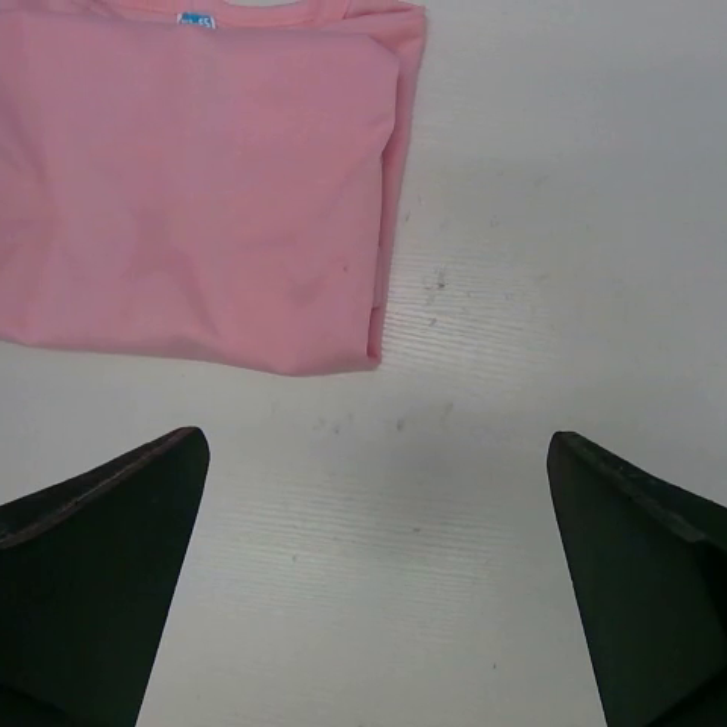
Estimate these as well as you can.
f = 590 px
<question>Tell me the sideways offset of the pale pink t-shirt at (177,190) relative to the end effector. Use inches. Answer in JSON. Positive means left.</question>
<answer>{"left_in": 4.7}</answer>
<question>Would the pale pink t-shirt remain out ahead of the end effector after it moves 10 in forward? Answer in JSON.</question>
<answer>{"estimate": false}</answer>
